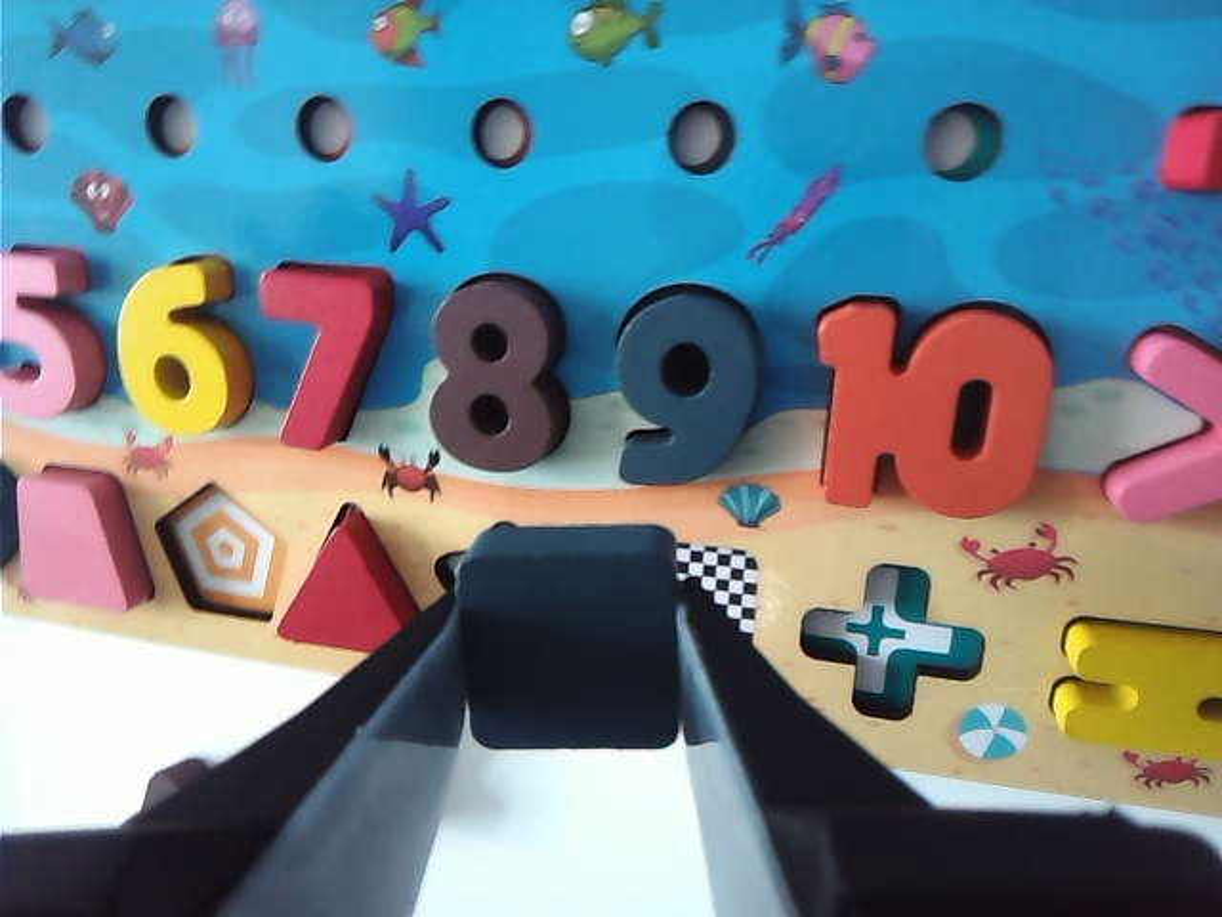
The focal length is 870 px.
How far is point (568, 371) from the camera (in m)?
0.203
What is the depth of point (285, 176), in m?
0.206
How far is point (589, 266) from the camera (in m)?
0.194
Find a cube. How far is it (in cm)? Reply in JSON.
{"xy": [569, 637], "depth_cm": 11.5}
